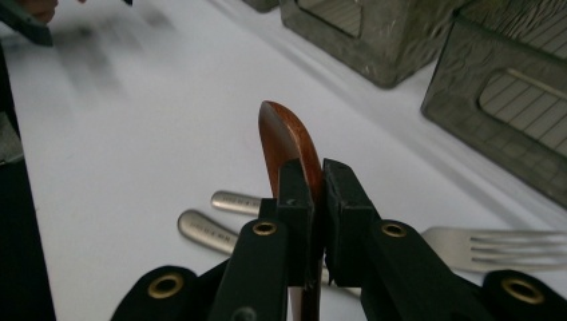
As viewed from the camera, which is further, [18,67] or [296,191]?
[18,67]

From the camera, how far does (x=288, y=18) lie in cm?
29.3

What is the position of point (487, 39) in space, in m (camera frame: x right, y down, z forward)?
(0.107, -0.063, 0.150)

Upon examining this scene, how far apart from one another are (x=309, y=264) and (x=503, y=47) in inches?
5.95

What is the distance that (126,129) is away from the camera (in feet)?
0.802

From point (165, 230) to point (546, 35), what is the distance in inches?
13.70

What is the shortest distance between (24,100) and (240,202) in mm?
259

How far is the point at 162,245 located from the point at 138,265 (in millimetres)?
17

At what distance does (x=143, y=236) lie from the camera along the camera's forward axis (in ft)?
0.610

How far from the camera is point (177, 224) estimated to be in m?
0.185

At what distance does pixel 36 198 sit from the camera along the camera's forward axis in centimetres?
21.2

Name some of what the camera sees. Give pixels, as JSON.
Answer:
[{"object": "brown wooden spoon", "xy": [290, 142]}]

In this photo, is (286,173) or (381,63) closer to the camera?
(286,173)

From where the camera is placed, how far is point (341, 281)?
7.5cm

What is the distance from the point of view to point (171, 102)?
258 millimetres

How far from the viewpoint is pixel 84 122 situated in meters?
0.256

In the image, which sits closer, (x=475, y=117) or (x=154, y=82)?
(x=475, y=117)

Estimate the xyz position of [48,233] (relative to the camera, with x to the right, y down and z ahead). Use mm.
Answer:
(-158, 49, 194)
